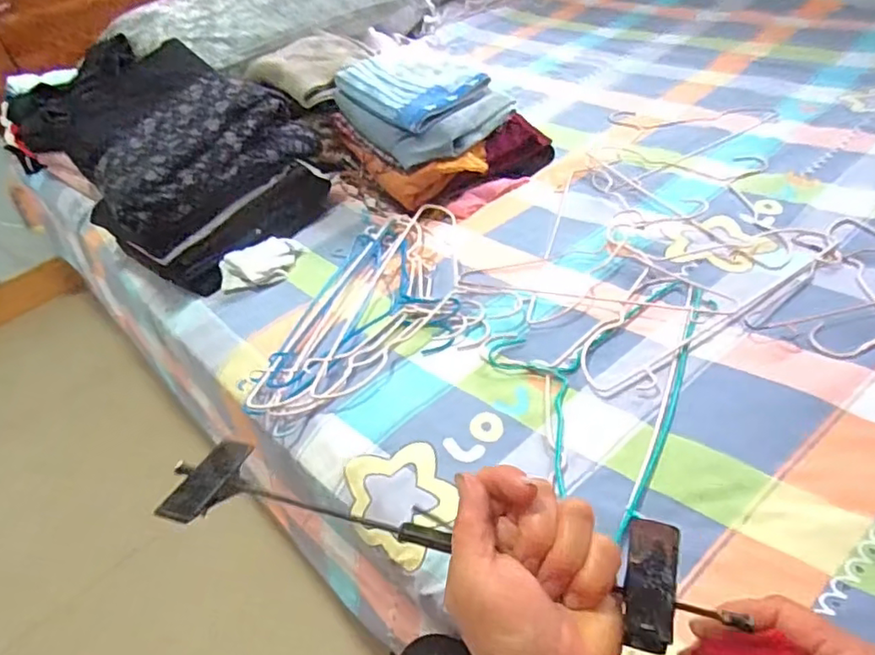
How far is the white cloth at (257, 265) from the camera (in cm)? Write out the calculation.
Edges: (221, 281), (307, 250)
Physical size ≈ 15.7 cm
Size in pixels = √((307 − 221)² + (281 − 250)²) = 91 px
Focal length ≈ 610 px
Depth = focal length × physical size / size in pixels = 610 × 15.7 / 91 = 105.2 cm
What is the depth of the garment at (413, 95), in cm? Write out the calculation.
Edges: (335, 84), (490, 78)
Physical size ≈ 29.5 cm
Size in pixels = √((490 − 335)² + (84 − 78)²) = 155 px
Depth = focal length × physical size / size in pixels = 610 × 29.5 / 155 = 116.1 cm
